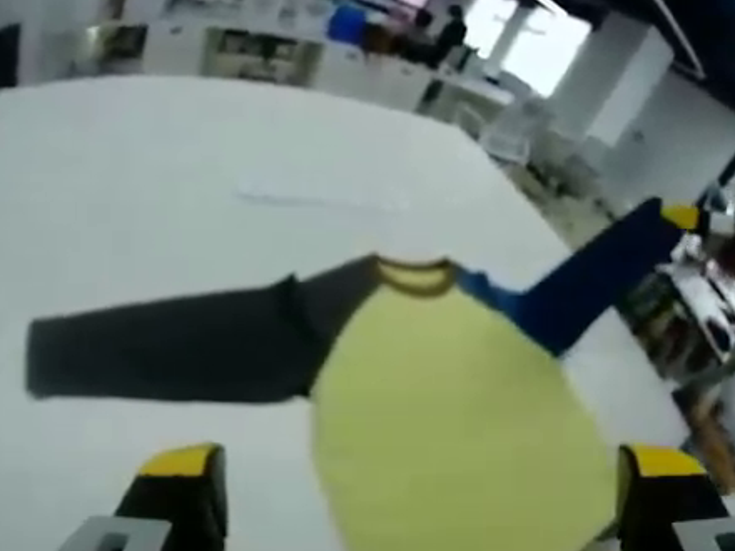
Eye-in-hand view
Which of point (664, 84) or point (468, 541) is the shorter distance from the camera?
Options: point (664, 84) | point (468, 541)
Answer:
point (468, 541)
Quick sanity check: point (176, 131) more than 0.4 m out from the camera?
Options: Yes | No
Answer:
Yes
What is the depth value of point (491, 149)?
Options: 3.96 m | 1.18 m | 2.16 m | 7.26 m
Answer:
2.16 m
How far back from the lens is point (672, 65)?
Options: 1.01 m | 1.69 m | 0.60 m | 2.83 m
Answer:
2.83 m
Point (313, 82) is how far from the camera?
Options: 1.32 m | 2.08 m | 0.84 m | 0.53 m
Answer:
2.08 m
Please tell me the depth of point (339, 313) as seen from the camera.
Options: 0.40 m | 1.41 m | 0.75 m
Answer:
0.40 m
